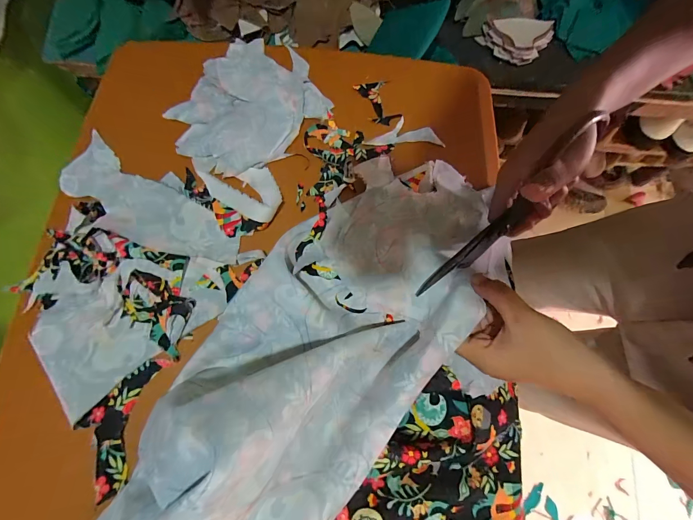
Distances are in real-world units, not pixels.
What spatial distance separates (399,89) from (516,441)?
396mm

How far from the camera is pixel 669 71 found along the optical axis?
265 mm

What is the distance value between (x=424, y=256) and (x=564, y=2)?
529mm

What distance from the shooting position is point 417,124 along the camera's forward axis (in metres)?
0.414

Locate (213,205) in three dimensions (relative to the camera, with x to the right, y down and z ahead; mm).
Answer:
(-143, -59, 348)

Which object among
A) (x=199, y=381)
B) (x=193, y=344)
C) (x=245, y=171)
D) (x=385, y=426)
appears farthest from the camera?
(x=245, y=171)

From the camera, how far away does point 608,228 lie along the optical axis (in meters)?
0.468

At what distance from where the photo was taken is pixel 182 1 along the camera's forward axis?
0.501 meters

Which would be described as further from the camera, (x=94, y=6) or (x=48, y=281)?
(x=94, y=6)

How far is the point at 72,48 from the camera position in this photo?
0.508m

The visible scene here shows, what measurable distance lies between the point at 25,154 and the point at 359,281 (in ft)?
2.525

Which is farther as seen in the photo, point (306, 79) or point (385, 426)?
point (306, 79)

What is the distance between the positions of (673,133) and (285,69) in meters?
0.836

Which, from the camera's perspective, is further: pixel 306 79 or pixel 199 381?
pixel 306 79

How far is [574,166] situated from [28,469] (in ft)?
1.965

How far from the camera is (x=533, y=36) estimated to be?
0.492 meters

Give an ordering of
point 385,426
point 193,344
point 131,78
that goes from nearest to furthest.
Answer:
point 385,426 < point 193,344 < point 131,78

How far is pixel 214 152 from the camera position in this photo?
1.182 ft

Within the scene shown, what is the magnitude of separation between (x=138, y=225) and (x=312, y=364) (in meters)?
0.231

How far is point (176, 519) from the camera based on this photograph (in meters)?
0.174

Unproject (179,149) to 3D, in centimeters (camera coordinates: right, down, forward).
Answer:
(-18.8, -12.4, 36.4)

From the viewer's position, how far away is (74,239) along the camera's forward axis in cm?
31.5

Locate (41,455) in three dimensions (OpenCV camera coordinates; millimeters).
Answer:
(-333, 213, 353)
